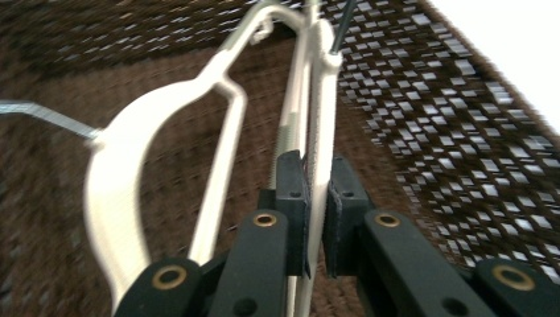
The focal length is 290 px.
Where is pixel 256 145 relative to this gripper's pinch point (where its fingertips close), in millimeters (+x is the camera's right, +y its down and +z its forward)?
(-30, -18, 131)

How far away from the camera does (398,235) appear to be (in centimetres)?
6.6

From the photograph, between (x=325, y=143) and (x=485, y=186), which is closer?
(x=325, y=143)

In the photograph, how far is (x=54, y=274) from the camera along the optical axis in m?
0.166

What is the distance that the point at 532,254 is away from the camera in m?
0.164

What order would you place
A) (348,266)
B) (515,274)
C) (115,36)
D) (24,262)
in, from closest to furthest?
(515,274)
(348,266)
(24,262)
(115,36)

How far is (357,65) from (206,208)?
0.176m

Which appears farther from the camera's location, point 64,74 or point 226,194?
point 64,74

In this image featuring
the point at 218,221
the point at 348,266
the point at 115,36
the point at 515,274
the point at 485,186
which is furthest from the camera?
the point at 115,36

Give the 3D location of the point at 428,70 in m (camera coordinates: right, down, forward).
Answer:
(0.098, -0.058, 0.189)

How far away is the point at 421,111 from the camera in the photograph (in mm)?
204

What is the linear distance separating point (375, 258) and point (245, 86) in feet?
0.757

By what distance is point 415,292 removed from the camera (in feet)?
0.166

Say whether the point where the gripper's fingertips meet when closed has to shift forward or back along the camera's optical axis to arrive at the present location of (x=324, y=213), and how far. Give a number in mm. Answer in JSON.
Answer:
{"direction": "back", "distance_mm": 26}

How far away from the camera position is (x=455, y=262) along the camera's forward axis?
0.220m

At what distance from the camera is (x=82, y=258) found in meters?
0.188

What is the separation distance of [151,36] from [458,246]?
0.307 meters

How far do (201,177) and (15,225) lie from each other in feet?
0.360

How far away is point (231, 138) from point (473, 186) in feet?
0.586

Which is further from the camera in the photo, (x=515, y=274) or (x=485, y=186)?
(x=485, y=186)

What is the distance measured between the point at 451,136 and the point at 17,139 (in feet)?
0.902

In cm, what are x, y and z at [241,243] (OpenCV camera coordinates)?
(-0.9, 1.9, 6.4)

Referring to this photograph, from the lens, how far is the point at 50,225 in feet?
0.589

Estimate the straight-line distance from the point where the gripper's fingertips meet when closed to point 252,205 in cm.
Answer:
11.6

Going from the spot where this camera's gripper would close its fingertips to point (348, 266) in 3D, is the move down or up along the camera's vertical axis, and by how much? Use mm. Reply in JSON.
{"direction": "down", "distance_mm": 23}

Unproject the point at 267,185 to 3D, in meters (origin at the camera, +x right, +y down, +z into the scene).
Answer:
(-0.010, 0.022, 0.231)

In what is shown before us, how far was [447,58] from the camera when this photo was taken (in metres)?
0.175
